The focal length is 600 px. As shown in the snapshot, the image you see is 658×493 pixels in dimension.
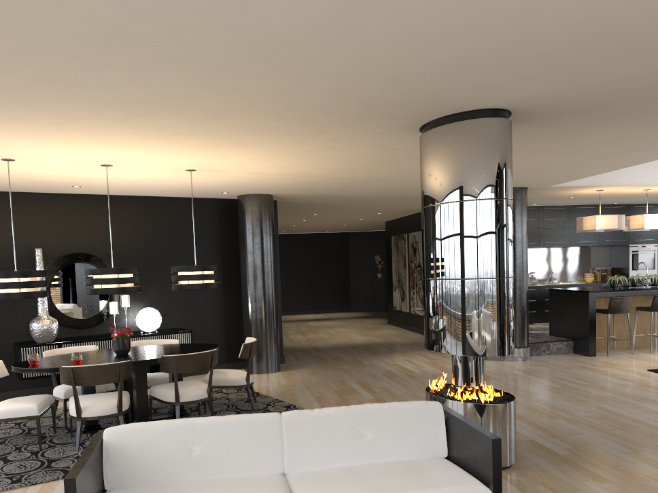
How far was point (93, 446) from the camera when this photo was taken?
9.74 feet

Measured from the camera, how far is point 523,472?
4430mm

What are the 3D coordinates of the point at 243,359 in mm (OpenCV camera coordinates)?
(-1383, 1831, 9588)

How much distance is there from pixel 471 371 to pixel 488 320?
521mm

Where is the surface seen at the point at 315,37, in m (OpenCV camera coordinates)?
(-0.06, -1.01, 3.04)

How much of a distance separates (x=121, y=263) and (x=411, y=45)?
6533 millimetres

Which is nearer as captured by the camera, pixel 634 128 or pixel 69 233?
pixel 634 128

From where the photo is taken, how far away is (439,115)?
4.71 metres

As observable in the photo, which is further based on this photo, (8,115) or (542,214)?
(542,214)

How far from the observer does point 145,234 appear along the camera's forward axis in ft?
29.0

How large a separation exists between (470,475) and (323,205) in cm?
843

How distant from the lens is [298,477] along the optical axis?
10.3ft

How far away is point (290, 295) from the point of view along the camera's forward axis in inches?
791

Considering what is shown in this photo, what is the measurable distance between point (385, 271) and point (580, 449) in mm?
15486

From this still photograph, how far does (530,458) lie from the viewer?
475 centimetres

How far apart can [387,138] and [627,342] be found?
727 centimetres

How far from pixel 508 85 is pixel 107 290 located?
417cm

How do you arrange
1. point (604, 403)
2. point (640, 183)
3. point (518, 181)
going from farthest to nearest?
1. point (640, 183)
2. point (518, 181)
3. point (604, 403)

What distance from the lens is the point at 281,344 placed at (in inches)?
393

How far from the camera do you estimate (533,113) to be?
475 cm

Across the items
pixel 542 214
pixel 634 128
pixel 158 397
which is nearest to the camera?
pixel 634 128

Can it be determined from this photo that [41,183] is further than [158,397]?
Yes

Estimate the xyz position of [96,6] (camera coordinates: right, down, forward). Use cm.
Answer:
(-97, -99, 261)
